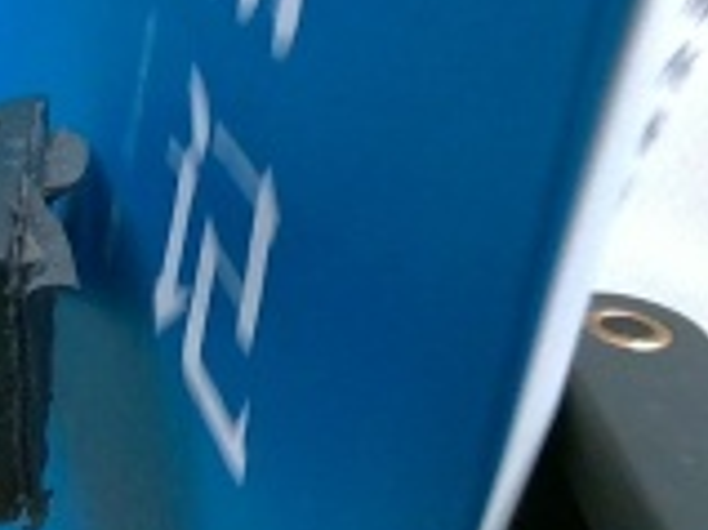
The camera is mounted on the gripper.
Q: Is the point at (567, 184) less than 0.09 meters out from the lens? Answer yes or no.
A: yes
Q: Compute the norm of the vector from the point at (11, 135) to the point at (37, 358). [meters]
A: 0.031 meters
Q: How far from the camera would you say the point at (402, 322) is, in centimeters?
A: 7.3 centimeters
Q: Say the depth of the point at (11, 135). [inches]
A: 4.0 inches
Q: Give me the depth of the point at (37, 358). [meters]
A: 0.082 meters
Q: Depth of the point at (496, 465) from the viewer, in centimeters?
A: 6.9 centimeters
